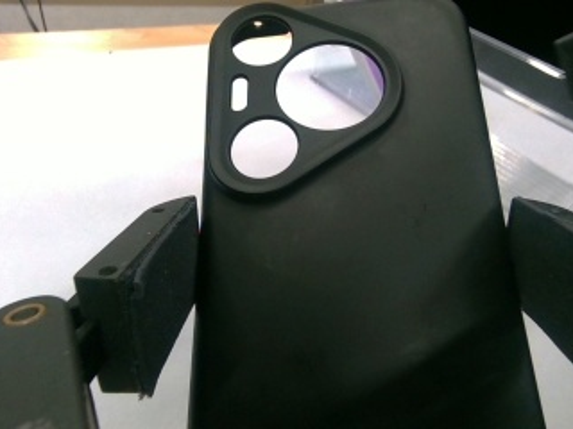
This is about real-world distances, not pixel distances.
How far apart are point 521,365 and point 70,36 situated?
0.47 meters

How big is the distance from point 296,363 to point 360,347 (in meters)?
0.01

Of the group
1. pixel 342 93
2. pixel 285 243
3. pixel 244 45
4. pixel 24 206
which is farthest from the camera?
pixel 244 45

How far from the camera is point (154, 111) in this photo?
11.32 inches

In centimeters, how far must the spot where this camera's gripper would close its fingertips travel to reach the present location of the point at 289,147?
18.0

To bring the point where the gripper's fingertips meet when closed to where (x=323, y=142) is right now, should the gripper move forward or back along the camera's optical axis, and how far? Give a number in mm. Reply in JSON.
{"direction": "back", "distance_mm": 18}

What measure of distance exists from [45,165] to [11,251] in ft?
0.21

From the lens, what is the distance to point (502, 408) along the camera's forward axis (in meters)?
0.07

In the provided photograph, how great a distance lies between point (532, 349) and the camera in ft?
0.61

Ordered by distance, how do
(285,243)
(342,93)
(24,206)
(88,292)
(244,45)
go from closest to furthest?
1. (88,292)
2. (285,243)
3. (24,206)
4. (342,93)
5. (244,45)

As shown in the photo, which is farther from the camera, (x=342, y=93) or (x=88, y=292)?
(x=342, y=93)

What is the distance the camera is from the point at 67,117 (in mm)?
265

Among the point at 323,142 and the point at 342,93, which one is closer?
the point at 323,142

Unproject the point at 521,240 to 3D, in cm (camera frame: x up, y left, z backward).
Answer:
(-0.6, -5.0, -8.0)

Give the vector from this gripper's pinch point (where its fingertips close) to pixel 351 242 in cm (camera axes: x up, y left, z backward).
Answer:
(-0.4, 0.3, 2.5)

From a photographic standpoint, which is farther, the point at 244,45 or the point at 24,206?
the point at 244,45

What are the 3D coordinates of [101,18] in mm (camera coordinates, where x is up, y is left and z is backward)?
(731, 687, -1485)

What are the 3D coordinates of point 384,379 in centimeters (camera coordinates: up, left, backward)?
(-3.4, -2.0, -7.8)

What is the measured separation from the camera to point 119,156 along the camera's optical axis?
0.24 metres

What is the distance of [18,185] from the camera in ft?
0.71

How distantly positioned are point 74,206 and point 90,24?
1.57 meters

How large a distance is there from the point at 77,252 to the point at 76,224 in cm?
1.9

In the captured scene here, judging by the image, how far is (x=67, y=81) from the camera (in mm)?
297

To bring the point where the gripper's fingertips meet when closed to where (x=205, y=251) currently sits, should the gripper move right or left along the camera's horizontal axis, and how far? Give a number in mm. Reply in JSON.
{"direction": "left", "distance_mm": 36}

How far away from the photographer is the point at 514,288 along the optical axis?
81 millimetres

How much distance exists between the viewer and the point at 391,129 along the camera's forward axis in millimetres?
93

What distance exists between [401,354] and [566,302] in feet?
0.11
